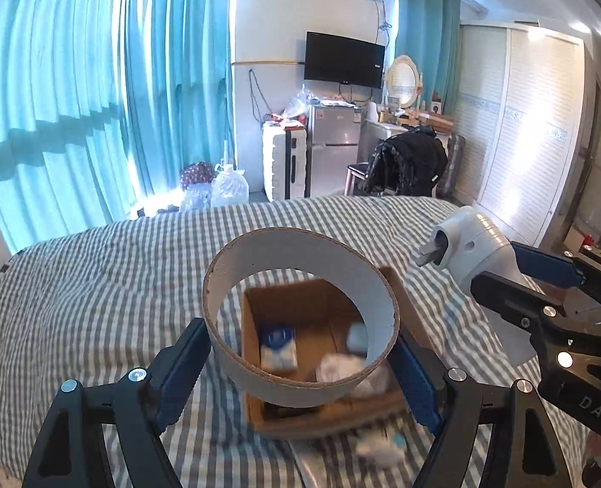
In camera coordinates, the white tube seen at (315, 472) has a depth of 228 mm.
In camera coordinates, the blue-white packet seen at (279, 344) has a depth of 366 mm.
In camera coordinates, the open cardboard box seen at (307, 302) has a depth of 375 mm.
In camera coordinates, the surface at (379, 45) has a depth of 1750 mm.
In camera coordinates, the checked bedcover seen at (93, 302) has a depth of 345 mm.
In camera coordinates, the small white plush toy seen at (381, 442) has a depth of 236 mm.
